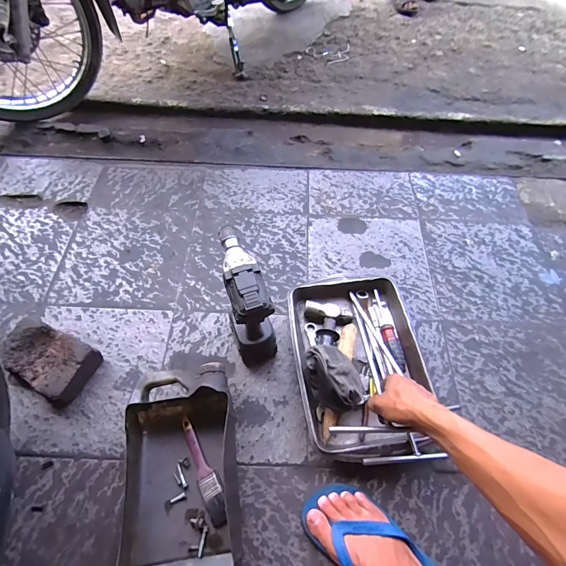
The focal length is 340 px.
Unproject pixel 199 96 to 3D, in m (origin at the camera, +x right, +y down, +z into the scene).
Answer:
(-0.302, -0.675, 1.224)

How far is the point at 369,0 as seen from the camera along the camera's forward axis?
1725mm

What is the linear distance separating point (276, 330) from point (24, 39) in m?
1.033

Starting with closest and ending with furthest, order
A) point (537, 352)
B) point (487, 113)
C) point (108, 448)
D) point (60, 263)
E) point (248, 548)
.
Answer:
point (248, 548) → point (108, 448) → point (537, 352) → point (60, 263) → point (487, 113)

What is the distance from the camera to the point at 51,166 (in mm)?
970

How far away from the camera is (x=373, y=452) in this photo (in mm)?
575

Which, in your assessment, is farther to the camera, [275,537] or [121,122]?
[121,122]

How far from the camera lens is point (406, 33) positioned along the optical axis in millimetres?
1562

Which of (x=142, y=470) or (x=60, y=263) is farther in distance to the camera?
(x=60, y=263)

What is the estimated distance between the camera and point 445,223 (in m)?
0.888

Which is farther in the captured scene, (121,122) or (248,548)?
(121,122)

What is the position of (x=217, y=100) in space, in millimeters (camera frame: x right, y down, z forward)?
(-233, -650, 1205)

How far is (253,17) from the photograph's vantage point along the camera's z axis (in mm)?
1501

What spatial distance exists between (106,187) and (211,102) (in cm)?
51.9

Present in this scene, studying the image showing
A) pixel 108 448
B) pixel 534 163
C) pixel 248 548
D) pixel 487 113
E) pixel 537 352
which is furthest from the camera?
pixel 487 113

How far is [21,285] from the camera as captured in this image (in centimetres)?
77.6

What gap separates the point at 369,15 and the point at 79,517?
6.953 feet

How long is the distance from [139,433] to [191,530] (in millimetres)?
178

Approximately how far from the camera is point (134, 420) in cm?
58.6

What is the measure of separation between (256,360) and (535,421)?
21.46 inches

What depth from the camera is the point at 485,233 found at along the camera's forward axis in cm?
87.5

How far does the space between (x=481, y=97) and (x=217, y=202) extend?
107.7 centimetres

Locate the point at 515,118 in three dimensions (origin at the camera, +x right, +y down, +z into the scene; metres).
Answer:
(0.810, -0.571, 1.177)
